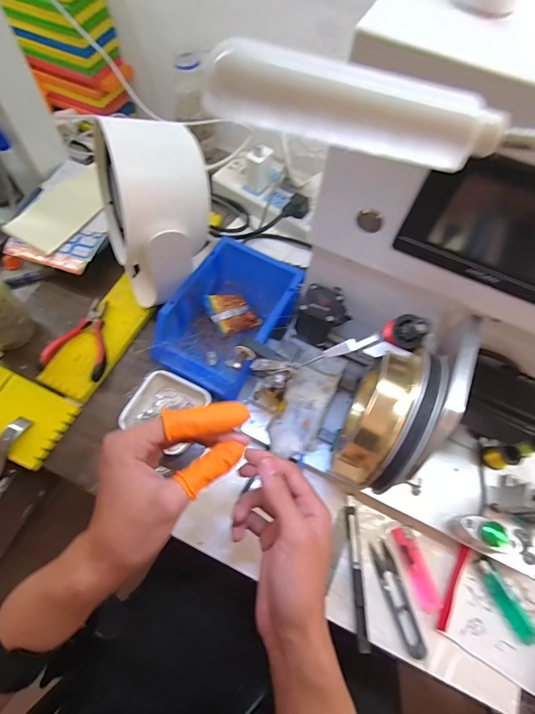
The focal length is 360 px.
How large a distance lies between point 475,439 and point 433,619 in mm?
197

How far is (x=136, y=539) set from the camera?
223mm

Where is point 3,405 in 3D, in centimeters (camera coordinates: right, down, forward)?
(-31.9, 5.9, 43.1)

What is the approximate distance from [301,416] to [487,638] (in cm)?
28.5

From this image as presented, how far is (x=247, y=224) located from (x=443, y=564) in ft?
1.708

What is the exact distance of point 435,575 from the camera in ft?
1.253

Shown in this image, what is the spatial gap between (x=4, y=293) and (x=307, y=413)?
37.1 cm

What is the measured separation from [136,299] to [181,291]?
0.339 ft

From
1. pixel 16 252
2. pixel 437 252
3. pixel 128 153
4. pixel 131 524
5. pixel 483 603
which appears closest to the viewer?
pixel 131 524

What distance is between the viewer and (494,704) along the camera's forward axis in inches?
13.22

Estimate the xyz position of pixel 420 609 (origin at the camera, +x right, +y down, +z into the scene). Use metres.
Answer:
(0.155, 0.257, 0.363)

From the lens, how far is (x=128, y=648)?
16.64 inches

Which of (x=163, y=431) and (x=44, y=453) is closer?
(x=163, y=431)

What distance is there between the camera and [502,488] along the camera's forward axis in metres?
0.400

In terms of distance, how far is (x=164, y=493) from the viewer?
0.752 feet

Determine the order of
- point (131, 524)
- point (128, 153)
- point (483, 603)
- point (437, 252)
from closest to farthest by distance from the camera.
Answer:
point (131, 524) → point (437, 252) → point (128, 153) → point (483, 603)

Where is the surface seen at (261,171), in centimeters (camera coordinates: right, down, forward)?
(-1.0, -28.8, 55.2)

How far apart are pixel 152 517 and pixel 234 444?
0.072m

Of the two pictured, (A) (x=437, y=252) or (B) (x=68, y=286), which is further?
(B) (x=68, y=286)

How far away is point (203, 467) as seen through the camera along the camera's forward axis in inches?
9.74

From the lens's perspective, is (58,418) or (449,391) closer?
(449,391)

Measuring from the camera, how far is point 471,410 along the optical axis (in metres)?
0.412

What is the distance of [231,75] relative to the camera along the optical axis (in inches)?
3.64
